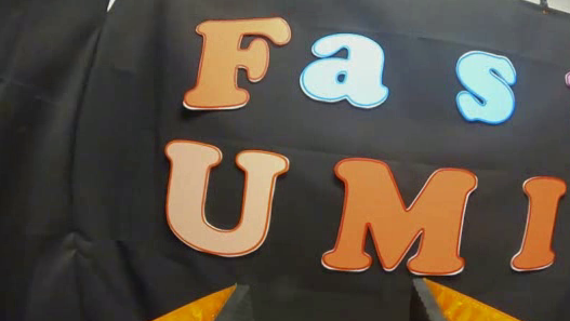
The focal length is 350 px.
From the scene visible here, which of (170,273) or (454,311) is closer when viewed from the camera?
(454,311)

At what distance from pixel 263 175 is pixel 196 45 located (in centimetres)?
45.5

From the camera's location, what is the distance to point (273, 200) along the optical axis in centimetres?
79.5

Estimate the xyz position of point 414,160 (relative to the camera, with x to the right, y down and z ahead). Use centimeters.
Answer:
(30.7, 0.3, 77.9)

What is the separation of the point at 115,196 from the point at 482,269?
953 millimetres

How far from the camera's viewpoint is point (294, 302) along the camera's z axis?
75.8 centimetres

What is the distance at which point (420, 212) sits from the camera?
2.466 feet

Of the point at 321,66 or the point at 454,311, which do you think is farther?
the point at 321,66

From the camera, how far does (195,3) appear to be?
0.931 m

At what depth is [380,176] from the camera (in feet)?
2.541

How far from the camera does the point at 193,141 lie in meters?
0.844

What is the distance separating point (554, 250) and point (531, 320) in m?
0.236

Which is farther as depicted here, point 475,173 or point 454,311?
point 475,173

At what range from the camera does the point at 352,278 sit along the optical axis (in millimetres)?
749

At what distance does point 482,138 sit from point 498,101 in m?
0.140

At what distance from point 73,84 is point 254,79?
0.502 m

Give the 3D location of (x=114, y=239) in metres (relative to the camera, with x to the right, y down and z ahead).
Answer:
(-0.450, 0.240, 0.810)

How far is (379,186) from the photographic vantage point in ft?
2.529

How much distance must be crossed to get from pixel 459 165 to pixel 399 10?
531 millimetres

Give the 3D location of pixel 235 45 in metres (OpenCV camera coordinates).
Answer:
(-0.141, -0.350, 0.887)

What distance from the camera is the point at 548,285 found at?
68.6cm
